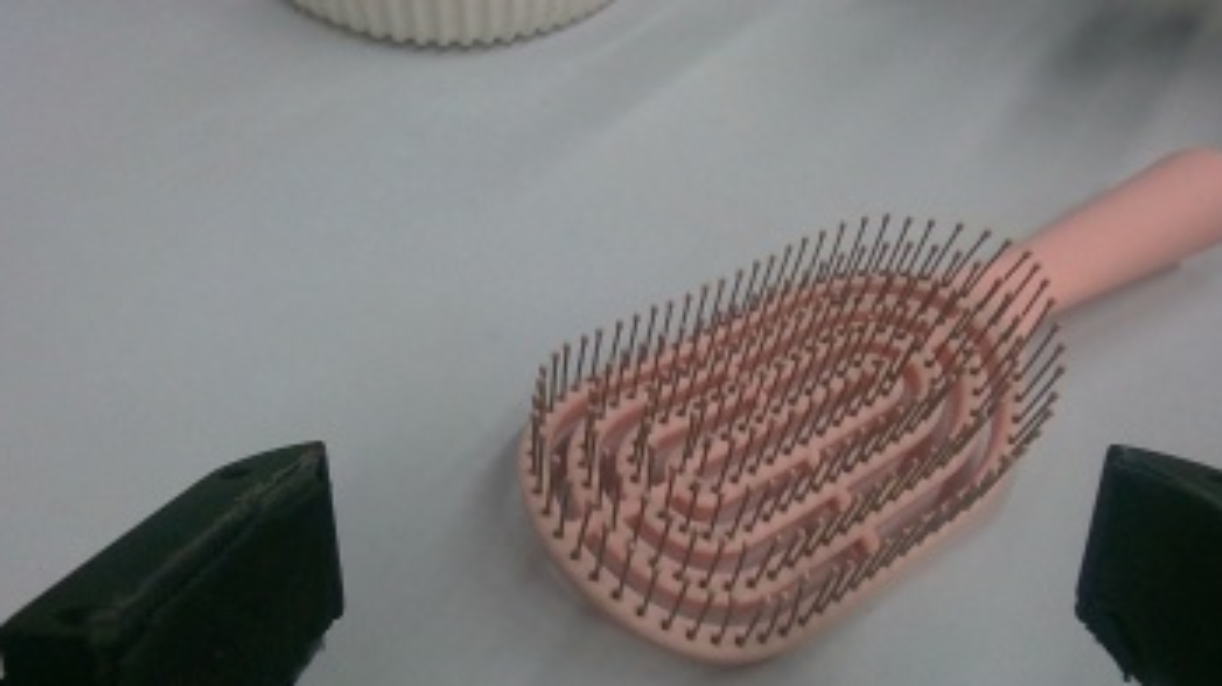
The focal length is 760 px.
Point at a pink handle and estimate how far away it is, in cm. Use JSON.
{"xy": [1174, 208], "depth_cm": 20.5}
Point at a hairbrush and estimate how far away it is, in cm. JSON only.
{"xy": [793, 418], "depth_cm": 16.7}
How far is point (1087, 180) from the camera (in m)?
0.254
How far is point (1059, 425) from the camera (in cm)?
19.1
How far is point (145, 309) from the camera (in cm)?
17.9
